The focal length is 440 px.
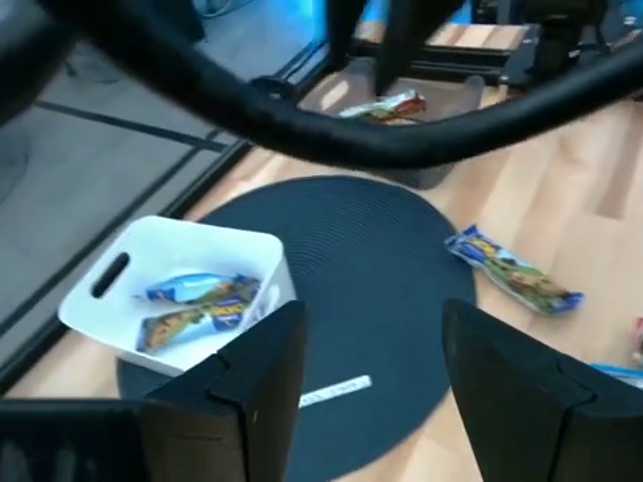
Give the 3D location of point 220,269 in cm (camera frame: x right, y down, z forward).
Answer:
(-11.1, 3.2, 48.1)

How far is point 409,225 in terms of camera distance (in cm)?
49.2

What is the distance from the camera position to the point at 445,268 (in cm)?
44.2

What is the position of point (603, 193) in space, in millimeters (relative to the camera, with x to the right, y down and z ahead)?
(306, -52, 457)

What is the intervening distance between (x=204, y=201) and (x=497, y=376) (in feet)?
1.900

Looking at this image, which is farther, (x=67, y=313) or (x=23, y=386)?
(x=23, y=386)

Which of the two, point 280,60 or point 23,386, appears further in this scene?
point 280,60

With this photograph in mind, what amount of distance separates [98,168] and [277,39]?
4.990 ft

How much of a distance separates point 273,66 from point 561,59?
2.494 m

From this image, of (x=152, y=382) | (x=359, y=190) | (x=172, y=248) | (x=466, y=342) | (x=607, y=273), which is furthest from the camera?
(x=359, y=190)

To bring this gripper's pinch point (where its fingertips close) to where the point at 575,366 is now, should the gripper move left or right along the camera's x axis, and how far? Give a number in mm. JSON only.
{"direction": "right", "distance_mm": 27}

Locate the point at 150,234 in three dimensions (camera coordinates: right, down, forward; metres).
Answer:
(-0.185, -0.006, 0.478)

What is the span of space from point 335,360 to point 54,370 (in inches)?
12.22

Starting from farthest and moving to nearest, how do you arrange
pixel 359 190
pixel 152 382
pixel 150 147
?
pixel 150 147 > pixel 359 190 > pixel 152 382

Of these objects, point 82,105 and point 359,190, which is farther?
point 82,105

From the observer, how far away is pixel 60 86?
3.364 metres

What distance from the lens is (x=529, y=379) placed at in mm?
65

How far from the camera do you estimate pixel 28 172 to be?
2.562m

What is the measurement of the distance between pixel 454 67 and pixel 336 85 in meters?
0.200

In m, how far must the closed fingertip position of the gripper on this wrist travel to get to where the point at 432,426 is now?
0.278

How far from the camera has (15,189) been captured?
2.467 m

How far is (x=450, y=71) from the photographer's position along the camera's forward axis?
2.156 feet

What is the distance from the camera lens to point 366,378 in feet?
1.256

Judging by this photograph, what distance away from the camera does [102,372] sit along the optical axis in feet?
1.496

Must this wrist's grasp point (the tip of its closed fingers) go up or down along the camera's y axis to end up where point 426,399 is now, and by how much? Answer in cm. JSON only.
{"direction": "down", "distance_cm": 11.2}

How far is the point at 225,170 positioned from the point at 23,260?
1850mm

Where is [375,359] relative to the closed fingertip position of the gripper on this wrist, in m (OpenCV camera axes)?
(0.036, 0.088, 0.284)
